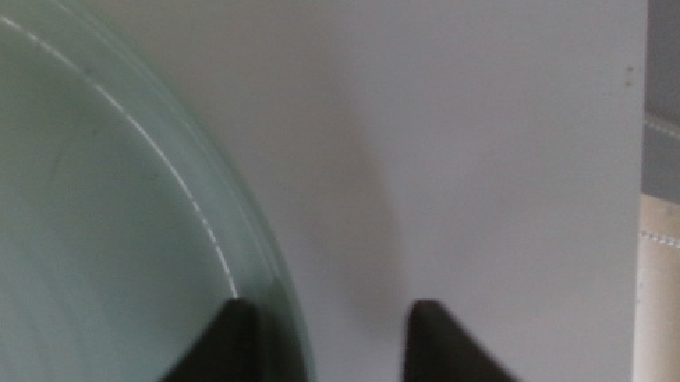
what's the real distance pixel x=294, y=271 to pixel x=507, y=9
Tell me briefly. ~6.9 cm
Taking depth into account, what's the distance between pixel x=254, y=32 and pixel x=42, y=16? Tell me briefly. ~3.9 cm
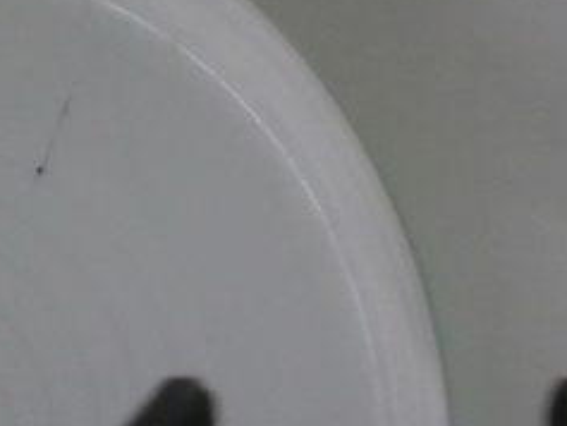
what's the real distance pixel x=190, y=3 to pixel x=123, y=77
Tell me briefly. ~1.7 cm
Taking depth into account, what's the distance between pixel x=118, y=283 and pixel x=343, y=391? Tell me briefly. ~4.1 cm
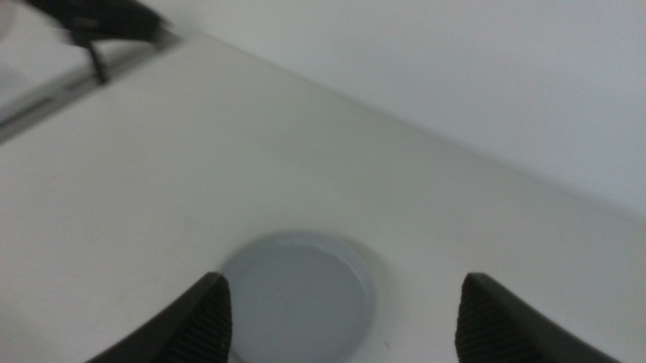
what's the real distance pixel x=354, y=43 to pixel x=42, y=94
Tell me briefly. ~55.0 cm
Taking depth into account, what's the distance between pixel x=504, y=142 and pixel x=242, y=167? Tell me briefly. ~37.4 cm
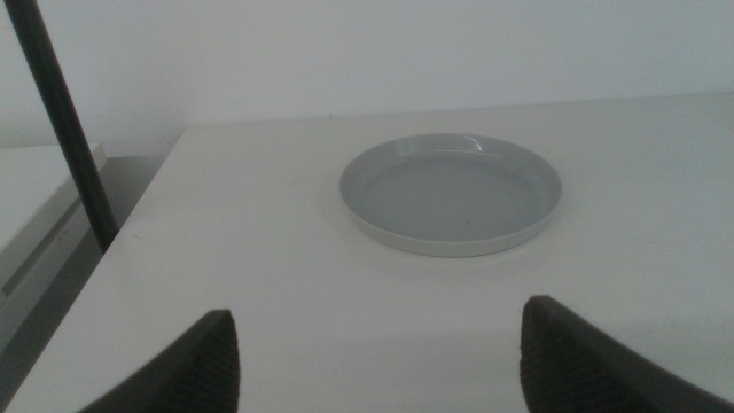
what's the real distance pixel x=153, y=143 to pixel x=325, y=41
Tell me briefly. ~25.0 cm
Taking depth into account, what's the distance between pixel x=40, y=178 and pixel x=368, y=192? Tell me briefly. ~33.6 cm
